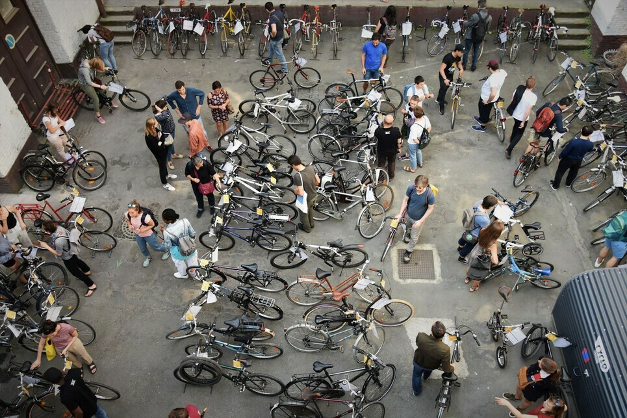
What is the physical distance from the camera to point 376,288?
8.31m

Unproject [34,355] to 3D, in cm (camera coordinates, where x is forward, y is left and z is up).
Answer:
(826, 490, -256)

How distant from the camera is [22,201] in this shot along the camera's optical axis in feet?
33.6

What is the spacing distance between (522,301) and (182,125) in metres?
8.20

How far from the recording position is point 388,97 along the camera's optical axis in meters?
12.2

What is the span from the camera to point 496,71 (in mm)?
10562

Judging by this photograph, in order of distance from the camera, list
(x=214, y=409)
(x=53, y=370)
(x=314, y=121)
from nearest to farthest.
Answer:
(x=53, y=370), (x=214, y=409), (x=314, y=121)

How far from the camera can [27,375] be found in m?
7.23

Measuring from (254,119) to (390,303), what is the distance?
19.9 feet

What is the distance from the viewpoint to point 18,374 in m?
7.21

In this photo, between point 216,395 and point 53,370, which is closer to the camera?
point 53,370

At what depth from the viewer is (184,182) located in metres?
10.7

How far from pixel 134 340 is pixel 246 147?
4423 millimetres

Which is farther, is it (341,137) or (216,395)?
(341,137)

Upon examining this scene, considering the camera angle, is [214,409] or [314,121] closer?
[214,409]

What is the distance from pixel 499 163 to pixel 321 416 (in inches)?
277

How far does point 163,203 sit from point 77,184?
2054 millimetres

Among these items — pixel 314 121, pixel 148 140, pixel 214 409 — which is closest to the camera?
pixel 214 409

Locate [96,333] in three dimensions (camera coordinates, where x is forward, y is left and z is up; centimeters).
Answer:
(841, 388, -223)

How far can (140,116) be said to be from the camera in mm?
12195

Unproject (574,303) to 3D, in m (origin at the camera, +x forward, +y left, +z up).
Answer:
(7.19, -3.99, -1.44)

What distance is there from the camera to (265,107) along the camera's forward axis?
36.3 ft

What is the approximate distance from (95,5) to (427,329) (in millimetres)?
13003
